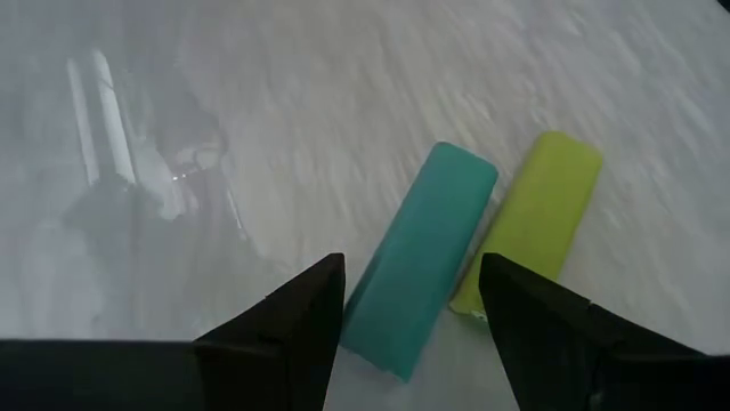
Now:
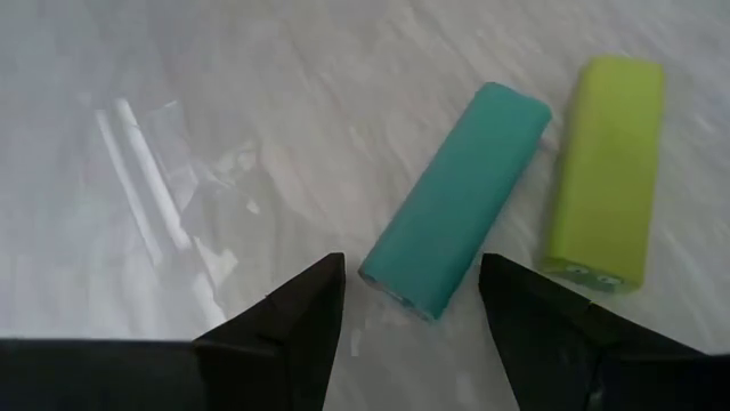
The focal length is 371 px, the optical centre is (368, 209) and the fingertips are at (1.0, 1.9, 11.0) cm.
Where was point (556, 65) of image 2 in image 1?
[501, 135]
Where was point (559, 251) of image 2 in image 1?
[465, 302]
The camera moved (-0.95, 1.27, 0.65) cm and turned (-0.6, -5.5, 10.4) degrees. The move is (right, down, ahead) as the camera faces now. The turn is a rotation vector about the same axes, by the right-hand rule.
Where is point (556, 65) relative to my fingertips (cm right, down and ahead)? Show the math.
In image 1: (501, 135)
Lens distortion: small
With the camera's turn undone = (501, 135) rotated by (0.6, 5.5, -10.4) degrees = (526, 101)
Shift in y = 101 − 65 = 36 px
Pixels from centre = 101 − 209 = -108 px
Depth = (focal length × move down − pixels from centre × move ahead) / shift = (371 × 1.27 − (-108) × 0.65) / 36 = (471.17 − (-70.2)) / 36 = 541.37 / 36 = 15.0 cm
Right of the camera = (x − centre x) × depth / focal length = (556 − 368) × 15.0 / 371 = 7.6 cm
Down from the camera = (y − centre y) × depth / focal length = (65 − 209) × 15.0 / 371 = -5.8 cm
From the fingertips = (right, down, depth) − fingertips = (7.6, -5.8, 15.0) − (1.0, 1.9, 11.0) = (6.6, -7.7, 4.0) cm
If I closed now, would that point be between the fingertips? no
